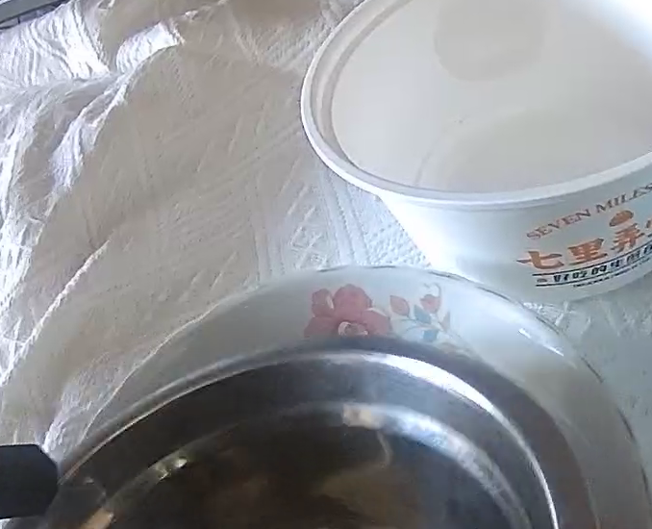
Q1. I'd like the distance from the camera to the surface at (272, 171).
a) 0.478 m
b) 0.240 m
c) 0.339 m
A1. c

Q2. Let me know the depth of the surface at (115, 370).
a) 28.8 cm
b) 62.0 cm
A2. a

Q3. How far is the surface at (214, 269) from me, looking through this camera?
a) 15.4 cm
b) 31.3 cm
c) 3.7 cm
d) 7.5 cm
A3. b

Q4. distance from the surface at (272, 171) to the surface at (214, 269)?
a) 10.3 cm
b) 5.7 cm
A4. b

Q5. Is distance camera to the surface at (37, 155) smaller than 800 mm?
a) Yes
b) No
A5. a

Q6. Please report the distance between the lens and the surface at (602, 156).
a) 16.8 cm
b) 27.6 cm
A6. b

